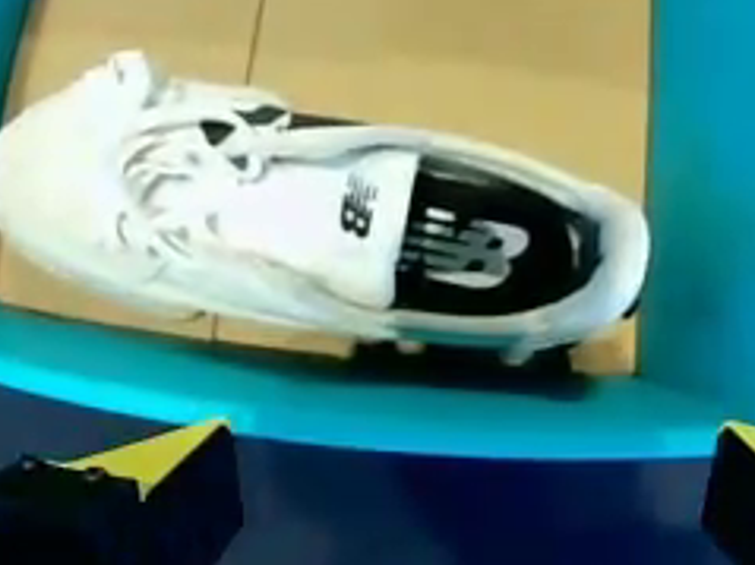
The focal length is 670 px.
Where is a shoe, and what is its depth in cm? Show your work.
Position in the image: (175, 197)
Endpoints: (288, 325), (340, 120)
Size in pixels = √((340 - 288)² + (325 - 120)²) = 211 px
Real size ≈ 7.2 cm
Distance from the camera = focal length · real size / size in pixels = 670 · 7.2 / 211 = 22.9 cm
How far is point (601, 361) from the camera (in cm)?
32.3
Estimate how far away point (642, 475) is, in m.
0.320
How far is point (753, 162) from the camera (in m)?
0.236
